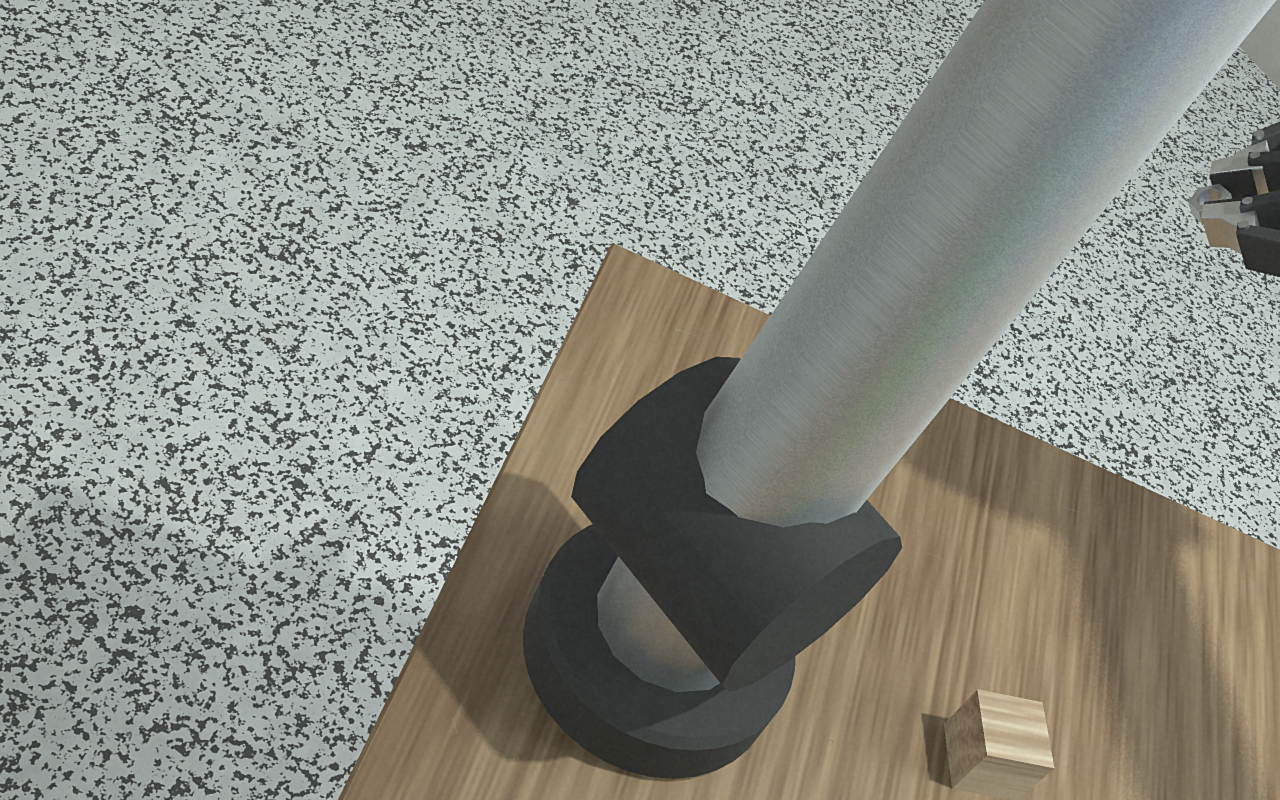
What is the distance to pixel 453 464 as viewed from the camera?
1.71 m

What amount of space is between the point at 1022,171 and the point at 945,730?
0.35m

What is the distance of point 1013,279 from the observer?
0.49 meters

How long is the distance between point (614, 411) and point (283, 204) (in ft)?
3.94

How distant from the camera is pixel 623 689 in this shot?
0.65 m

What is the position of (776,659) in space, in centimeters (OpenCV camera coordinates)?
(5.7, 10.8, 62.2)

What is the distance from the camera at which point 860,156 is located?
2365 millimetres

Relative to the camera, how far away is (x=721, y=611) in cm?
57.4

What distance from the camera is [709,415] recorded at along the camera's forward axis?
1.924 ft

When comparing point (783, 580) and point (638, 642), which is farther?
point (638, 642)

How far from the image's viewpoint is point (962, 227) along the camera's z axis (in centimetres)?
48.3

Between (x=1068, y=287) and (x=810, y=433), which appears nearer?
(x=810, y=433)

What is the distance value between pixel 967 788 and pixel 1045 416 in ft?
4.79

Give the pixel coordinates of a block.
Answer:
[998,745]

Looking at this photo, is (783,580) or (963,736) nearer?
(783,580)

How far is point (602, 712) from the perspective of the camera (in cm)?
63.8

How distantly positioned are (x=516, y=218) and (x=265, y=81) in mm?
390

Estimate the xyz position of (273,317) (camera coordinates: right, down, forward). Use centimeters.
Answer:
(-43.2, -9.7, 176.4)
